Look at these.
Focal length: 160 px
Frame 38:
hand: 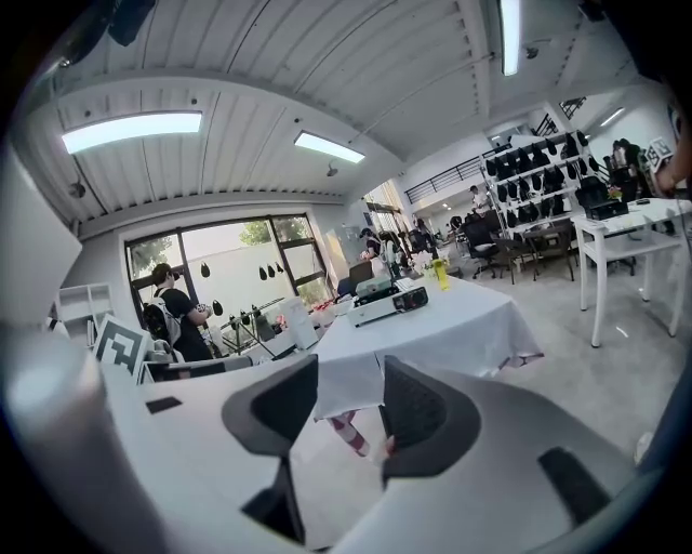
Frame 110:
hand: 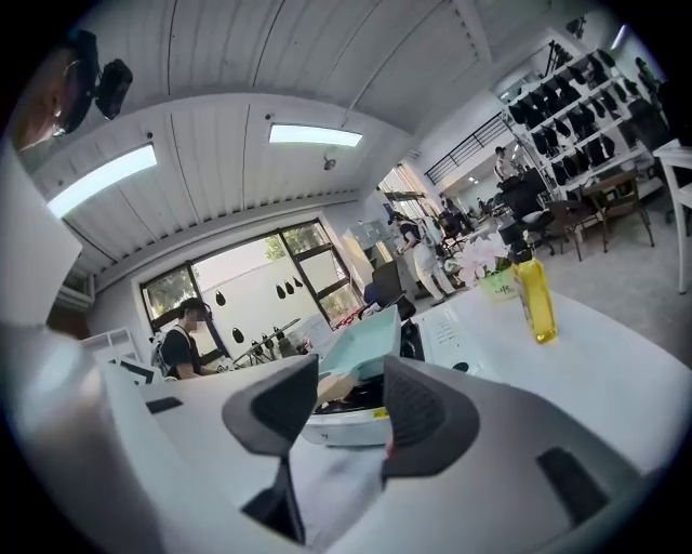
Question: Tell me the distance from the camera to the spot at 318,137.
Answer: 148 cm

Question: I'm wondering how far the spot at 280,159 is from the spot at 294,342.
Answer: 283 cm

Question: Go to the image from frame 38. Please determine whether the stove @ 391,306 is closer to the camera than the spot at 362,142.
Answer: Yes

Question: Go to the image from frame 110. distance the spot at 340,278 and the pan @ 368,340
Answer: 308 cm

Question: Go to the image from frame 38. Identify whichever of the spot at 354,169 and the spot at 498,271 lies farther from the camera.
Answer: The spot at 354,169

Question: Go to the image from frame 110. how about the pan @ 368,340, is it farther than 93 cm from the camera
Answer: No

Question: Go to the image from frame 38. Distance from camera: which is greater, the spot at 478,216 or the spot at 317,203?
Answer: The spot at 317,203

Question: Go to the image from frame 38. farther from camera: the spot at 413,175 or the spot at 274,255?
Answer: The spot at 413,175

